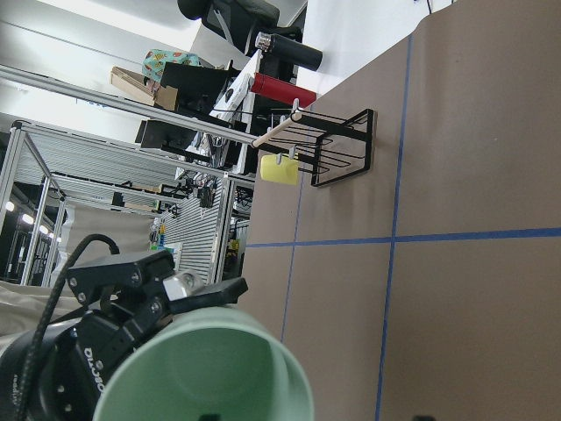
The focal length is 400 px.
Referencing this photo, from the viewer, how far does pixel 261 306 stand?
120.5 centimetres

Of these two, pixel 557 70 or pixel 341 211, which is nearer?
pixel 557 70

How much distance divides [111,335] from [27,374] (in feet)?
0.197

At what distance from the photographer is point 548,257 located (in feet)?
1.495

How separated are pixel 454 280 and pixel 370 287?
0.196 m

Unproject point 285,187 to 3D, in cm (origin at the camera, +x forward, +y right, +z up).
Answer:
(120.8, 1.4, 6.5)

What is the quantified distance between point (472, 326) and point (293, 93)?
39.27 inches

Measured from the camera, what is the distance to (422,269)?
2.069ft

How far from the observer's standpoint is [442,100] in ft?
2.171

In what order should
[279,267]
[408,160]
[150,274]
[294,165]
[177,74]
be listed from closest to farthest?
[150,274]
[408,160]
[294,165]
[279,267]
[177,74]

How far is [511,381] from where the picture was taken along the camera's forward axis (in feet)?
1.538

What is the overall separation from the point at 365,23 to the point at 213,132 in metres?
0.595

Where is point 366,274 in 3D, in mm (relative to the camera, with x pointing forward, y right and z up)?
(761, 162, -124)

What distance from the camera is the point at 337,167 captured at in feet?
3.065

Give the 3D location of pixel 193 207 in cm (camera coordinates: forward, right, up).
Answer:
(256.6, -55.4, 1.0)

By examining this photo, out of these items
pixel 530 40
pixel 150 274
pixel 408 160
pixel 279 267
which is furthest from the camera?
pixel 279 267

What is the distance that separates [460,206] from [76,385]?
52.0cm

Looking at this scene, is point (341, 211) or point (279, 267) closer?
point (341, 211)

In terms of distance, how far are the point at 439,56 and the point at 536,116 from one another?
23.7 centimetres

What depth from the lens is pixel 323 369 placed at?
0.838 metres

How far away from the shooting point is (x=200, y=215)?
2.328 m

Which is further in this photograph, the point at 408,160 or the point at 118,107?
the point at 118,107

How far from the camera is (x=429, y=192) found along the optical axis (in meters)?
0.648
